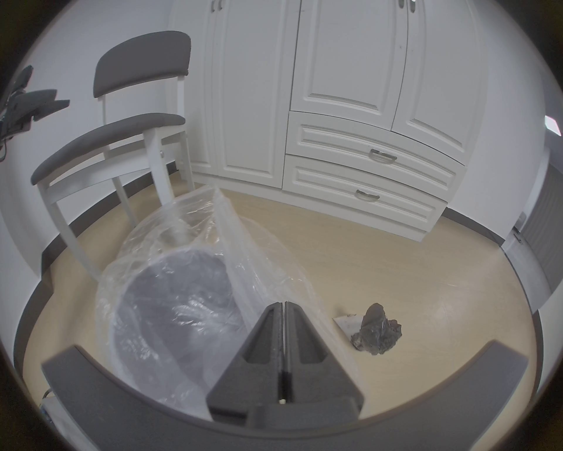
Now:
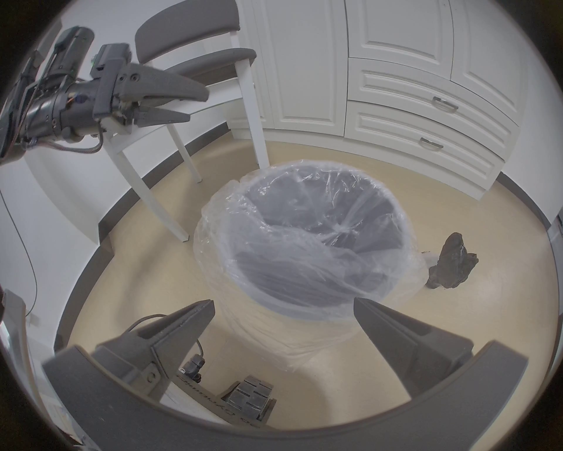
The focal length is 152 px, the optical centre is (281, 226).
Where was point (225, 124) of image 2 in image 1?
[173, 164]
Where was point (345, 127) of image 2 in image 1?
[283, 180]
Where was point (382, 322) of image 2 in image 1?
on the gripper
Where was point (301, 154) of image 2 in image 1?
[239, 204]
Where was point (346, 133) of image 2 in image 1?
[284, 185]
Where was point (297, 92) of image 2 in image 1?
[239, 142]
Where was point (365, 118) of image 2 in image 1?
[301, 172]
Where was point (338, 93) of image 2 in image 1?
[277, 146]
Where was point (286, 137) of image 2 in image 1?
[228, 185]
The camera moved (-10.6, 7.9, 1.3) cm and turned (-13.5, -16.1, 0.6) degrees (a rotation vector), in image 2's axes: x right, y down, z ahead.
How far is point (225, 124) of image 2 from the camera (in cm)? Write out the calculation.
Same point in image 1: (173, 164)
Lens distortion: too large to triangulate
Depth ≈ 110.8 cm
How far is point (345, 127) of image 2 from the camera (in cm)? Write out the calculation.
Same point in image 1: (283, 180)
Lens distortion: too large to triangulate
Depth ≈ 60.9 cm
